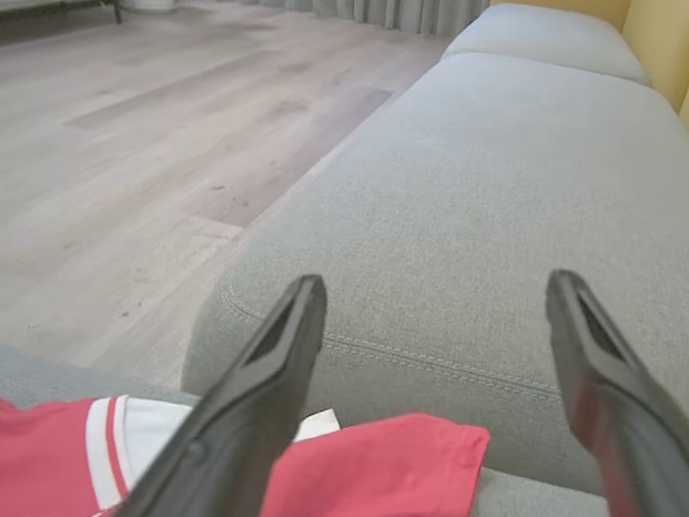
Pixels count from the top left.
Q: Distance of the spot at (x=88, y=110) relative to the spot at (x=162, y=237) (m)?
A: My estimate is 0.808 m.
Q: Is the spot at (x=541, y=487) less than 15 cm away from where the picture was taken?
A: no
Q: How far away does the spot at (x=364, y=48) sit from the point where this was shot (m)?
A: 2.778 m.
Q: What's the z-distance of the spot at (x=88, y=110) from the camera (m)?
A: I'd say 1.742 m.
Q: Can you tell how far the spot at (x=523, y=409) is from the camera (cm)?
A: I'd say 39.1 cm.
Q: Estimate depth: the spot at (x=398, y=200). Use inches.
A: Roughly 22.3 in from the viewpoint.
